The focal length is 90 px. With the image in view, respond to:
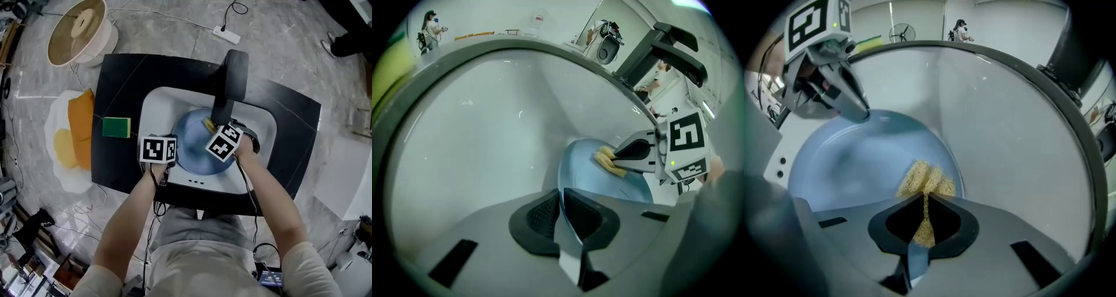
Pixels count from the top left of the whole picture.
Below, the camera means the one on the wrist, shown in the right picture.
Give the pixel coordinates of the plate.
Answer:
(854,168)

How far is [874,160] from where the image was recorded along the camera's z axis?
0.127 meters

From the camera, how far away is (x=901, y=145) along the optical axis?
134 mm

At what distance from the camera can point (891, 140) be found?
5.23 inches

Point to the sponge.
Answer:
(924,180)

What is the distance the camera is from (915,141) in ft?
0.446

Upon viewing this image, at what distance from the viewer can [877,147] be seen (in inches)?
5.13
